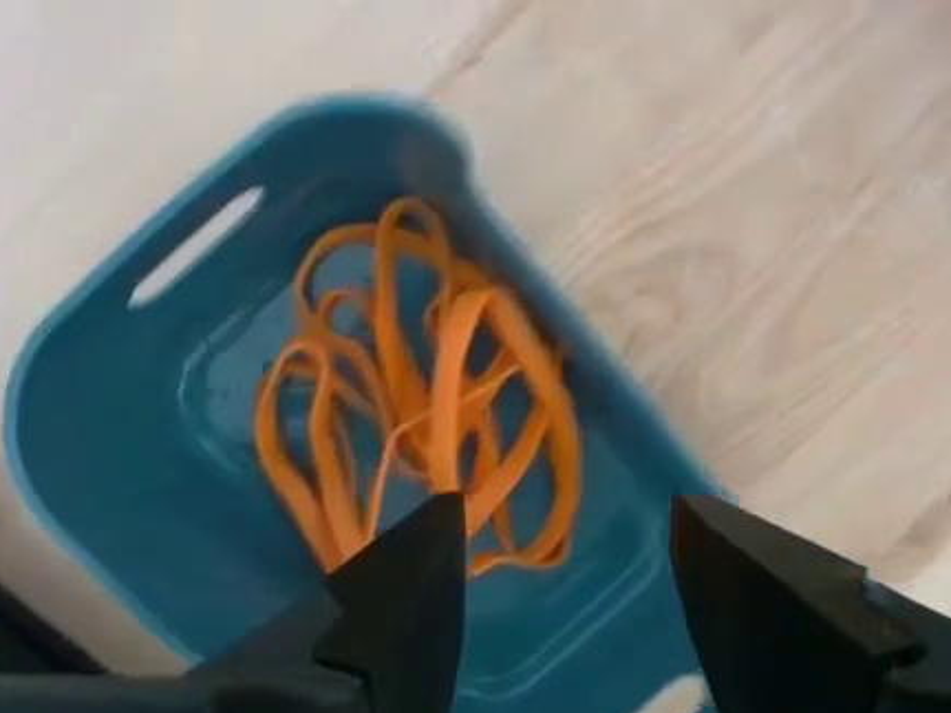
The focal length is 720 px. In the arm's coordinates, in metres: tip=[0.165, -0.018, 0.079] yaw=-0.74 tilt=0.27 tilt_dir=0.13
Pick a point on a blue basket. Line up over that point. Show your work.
Blue basket: at (135, 374)
Going straight down, the gripper lands at: (485, 433)
Gap right in the image: about -0.081 m
Gap up in the image: about 0.019 m
Image right, in the arm's axes = (cos(yaw), sin(yaw)) = (cos(-0.74), sin(-0.74)) = (0.738, -0.674)
Image up, in the arm's axes = (-sin(yaw), cos(yaw)) = (0.674, 0.738)
Move = gap right * image right + gap up * image up = -0.081 * (0.738, -0.674) + 0.019 * (0.674, 0.738) = (-0.047, 0.069) m
New position = tip + move = (0.165, -0.018) + (-0.047, 0.069) = (0.118, 0.051) m
Length of the move = sqrt((-0.047)^2 + 0.069^2) = 0.083 m
Lined up before moving (within 0.02 m)? 0.083 >= 0.02, so no
